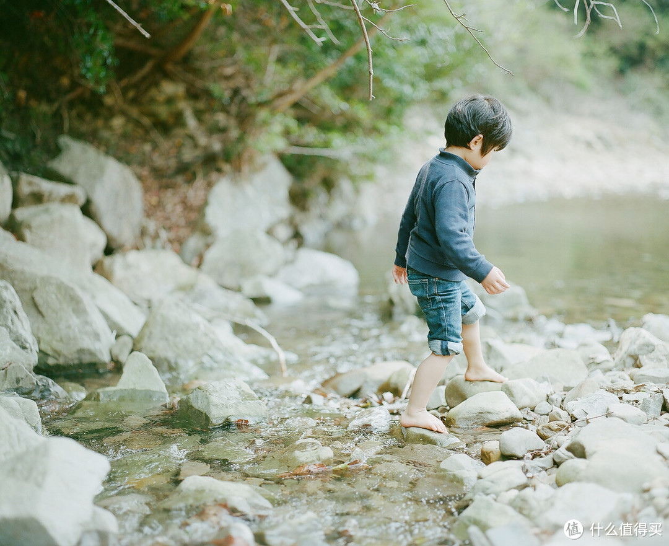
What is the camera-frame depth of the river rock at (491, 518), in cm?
170.7
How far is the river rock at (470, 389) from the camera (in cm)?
298.4
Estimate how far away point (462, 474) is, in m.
2.094
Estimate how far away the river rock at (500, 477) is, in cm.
191.1
